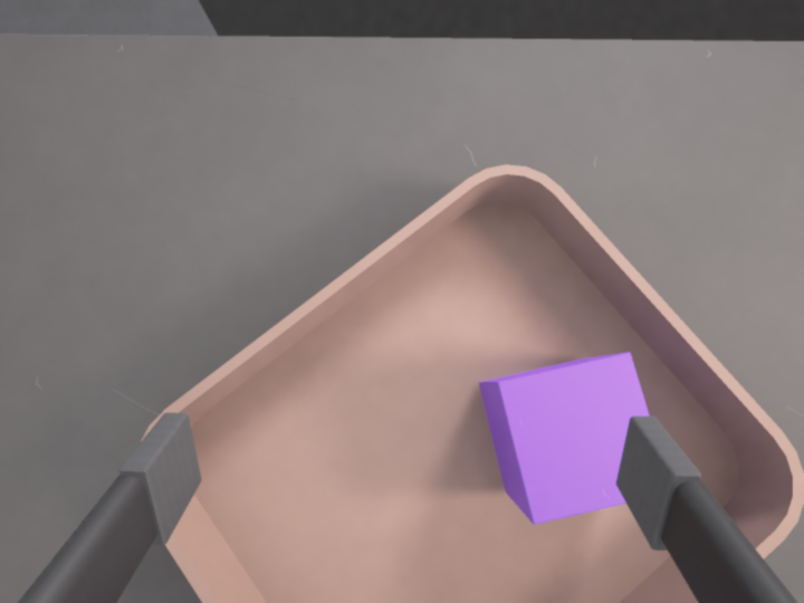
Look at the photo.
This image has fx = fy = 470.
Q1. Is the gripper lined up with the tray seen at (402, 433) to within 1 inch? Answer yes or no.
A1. no

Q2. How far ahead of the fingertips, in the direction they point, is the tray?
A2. 3.5 inches

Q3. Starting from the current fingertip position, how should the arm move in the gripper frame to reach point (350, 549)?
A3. left by 1.0 inches / down by 4.2 inches / forward by 2.5 inches

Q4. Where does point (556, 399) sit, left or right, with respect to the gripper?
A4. right

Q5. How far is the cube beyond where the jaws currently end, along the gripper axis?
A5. 1.9 inches

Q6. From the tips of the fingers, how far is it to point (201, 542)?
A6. 5.4 inches

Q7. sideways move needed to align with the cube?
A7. right by 2.2 inches

